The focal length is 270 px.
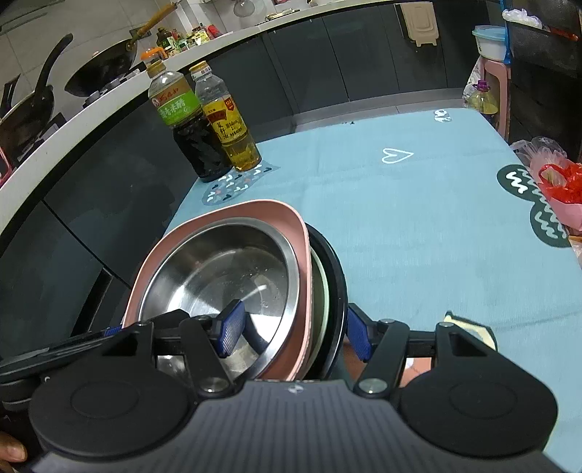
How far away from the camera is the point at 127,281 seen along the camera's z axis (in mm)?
493

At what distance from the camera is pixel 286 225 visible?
164 mm

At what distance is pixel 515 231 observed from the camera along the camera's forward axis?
0.735ft

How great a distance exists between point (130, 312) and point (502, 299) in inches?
12.12

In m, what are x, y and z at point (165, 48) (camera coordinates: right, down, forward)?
(-0.672, -1.021, 1.041)

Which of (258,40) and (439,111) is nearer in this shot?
(439,111)

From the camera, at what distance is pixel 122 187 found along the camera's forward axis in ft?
1.640

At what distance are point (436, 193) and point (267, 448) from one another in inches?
13.22

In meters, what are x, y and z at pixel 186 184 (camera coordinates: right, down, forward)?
(-0.299, -0.161, 0.710)

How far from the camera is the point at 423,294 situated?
8.99 inches

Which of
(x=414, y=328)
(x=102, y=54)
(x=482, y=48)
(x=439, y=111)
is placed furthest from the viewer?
(x=482, y=48)

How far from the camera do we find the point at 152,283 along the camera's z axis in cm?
17.4

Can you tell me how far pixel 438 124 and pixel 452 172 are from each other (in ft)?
0.481

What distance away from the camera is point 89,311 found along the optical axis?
393 mm

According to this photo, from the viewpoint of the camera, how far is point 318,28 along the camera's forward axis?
4.099ft

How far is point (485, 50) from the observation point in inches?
29.40

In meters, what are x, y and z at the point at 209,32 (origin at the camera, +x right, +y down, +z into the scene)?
(-0.600, -1.506, 1.457)

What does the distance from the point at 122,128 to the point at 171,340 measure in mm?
607

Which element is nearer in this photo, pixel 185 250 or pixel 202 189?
pixel 185 250

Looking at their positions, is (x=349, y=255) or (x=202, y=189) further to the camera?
(x=202, y=189)

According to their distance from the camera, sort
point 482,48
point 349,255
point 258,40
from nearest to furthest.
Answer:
point 349,255
point 482,48
point 258,40

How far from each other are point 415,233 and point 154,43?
5.974ft

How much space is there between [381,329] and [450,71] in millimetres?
1893
